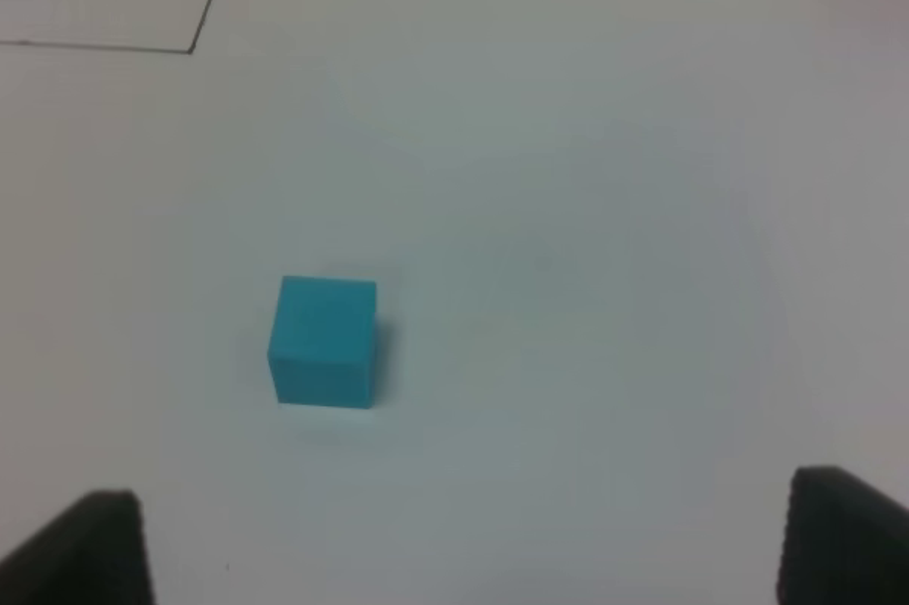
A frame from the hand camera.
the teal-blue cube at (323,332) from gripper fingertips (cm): 26.0
